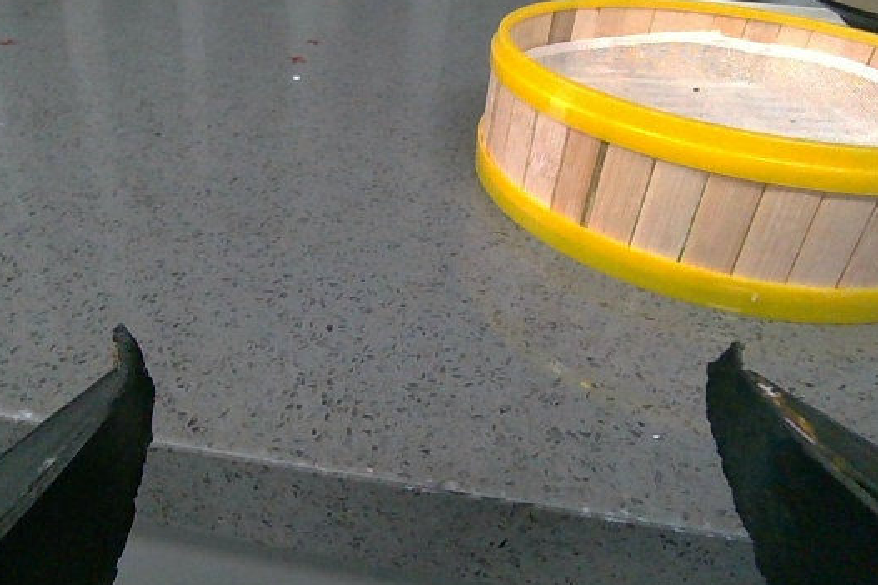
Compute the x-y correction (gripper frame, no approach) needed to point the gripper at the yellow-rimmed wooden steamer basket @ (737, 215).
11.8 centimeters to the right; 3.5 centimeters down.
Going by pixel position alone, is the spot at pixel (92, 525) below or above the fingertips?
Below.
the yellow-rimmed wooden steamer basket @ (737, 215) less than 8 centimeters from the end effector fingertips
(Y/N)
N.
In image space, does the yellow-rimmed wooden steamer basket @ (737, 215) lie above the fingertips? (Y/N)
Y.
